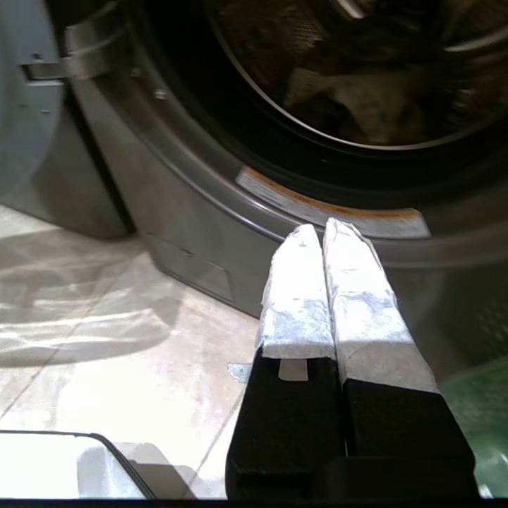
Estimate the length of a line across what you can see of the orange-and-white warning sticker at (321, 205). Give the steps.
Physical span ≈ 24.2 cm
Edge pixels: (238, 184), (431, 233)
Span in pixels = √((431 − 238)² + (233 − 184)²) = 199 px
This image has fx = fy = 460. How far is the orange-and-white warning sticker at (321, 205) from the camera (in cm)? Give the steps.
Distance = focal length × physical span / span in pixels = 460 × 24.2 / 199 = 55.9 cm
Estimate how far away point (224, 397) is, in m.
0.755
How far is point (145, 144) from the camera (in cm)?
56.6
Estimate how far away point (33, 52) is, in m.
0.431
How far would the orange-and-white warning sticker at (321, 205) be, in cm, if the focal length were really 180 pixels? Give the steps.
Distance = focal length × physical span / span in pixels = 180 × 24.2 / 199 = 21.9 cm
